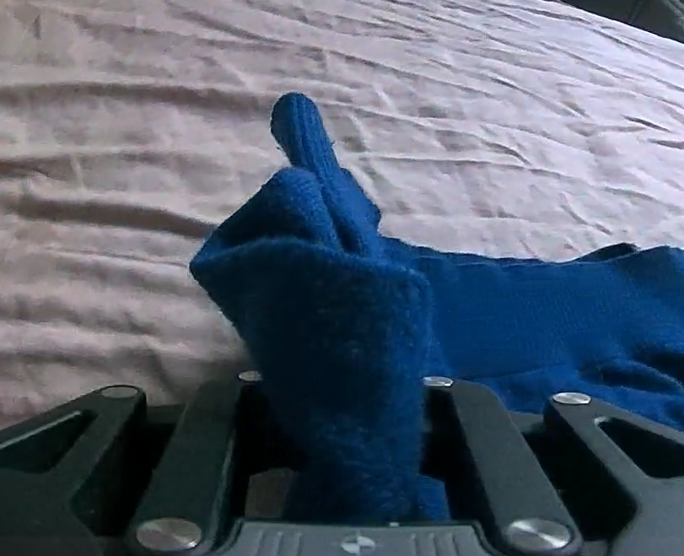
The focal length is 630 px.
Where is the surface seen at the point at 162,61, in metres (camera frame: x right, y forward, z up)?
(-0.112, 0.361, 0.132)

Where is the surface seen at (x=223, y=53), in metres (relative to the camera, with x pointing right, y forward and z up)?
(-0.077, 0.380, 0.143)

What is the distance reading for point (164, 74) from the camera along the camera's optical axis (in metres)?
0.351

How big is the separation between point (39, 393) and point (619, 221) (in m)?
0.331

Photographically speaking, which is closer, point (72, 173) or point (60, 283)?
point (60, 283)

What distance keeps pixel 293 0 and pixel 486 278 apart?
0.924 ft

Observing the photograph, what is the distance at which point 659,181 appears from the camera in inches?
15.82

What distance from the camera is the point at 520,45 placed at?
1.611 feet

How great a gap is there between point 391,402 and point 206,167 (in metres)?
0.244

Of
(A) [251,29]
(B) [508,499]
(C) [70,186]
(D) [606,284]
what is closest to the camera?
(B) [508,499]

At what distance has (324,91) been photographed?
375 millimetres

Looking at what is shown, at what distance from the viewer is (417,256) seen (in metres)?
0.302

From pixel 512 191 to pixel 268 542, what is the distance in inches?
12.58

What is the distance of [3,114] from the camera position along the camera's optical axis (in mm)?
297

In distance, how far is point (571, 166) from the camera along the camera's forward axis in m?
0.386

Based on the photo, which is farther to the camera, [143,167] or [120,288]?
[143,167]

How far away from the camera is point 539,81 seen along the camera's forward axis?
0.455m

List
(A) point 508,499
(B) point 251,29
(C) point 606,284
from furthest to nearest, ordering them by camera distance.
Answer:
(B) point 251,29 → (C) point 606,284 → (A) point 508,499

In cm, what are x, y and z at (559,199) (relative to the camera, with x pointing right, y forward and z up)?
(13.2, 36.2, 4.6)

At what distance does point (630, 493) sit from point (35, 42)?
39.9cm

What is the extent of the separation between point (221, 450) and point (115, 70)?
0.324 metres

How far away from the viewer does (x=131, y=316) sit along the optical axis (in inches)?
9.65

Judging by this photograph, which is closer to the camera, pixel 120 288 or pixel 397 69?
pixel 120 288
